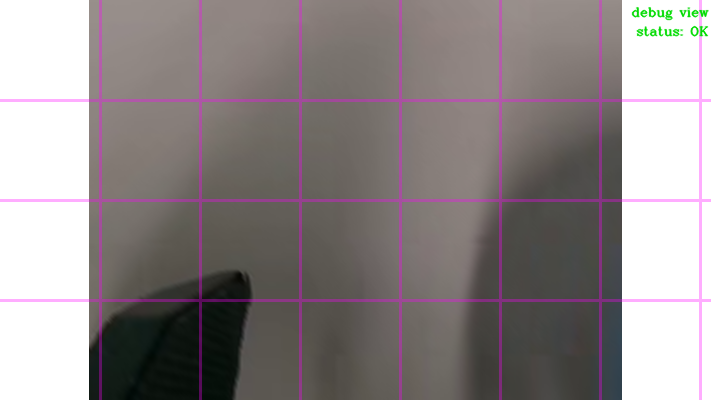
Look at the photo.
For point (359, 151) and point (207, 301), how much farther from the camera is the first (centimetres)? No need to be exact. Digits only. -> 8
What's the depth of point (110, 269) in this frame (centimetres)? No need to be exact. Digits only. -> 14
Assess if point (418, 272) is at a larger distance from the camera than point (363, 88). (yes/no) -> no
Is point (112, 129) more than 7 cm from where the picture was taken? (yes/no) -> yes
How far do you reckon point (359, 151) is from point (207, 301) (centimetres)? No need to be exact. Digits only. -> 8
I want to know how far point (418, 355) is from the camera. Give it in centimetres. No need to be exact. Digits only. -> 14
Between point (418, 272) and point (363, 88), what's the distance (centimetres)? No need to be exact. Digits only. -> 5
